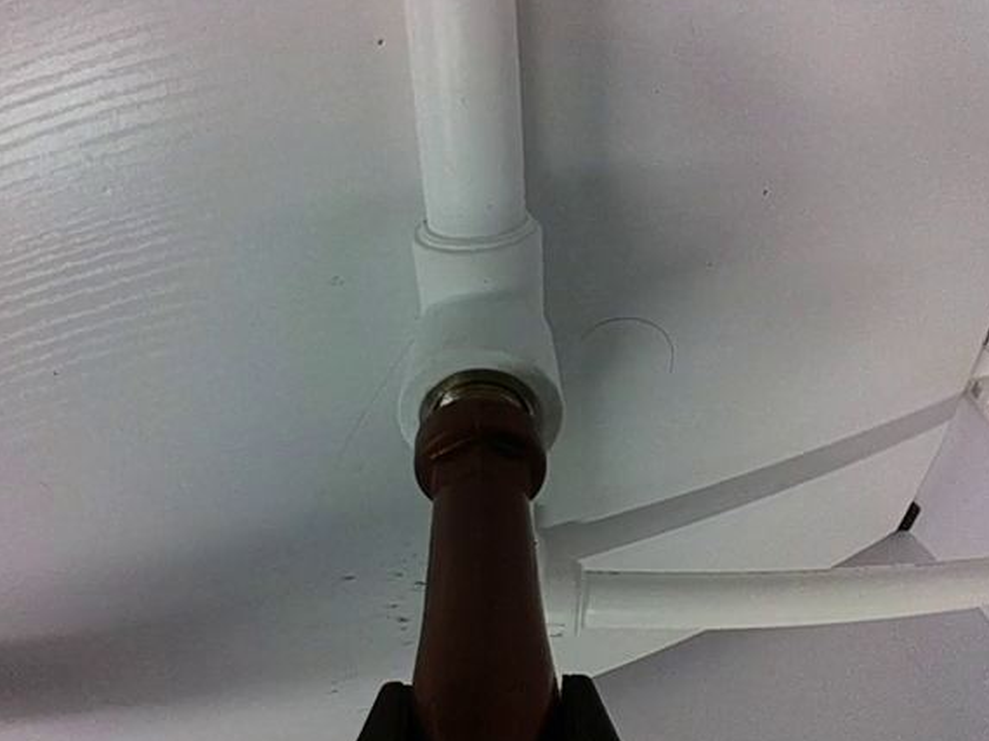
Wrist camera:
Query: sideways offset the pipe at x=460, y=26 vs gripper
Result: 0.7 cm to the left
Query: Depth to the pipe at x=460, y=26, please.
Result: 11.2 cm
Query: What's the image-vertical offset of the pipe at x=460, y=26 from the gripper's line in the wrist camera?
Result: 11.0 cm up
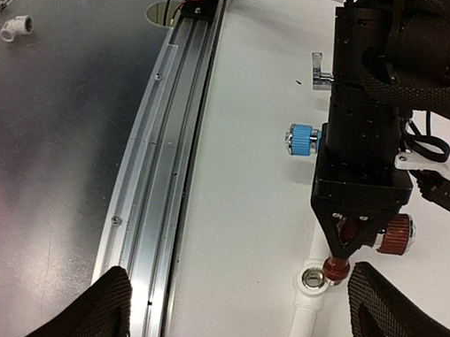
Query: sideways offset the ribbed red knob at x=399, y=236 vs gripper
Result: 13.2 cm to the right
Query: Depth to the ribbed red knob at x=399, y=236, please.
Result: 22.3 cm
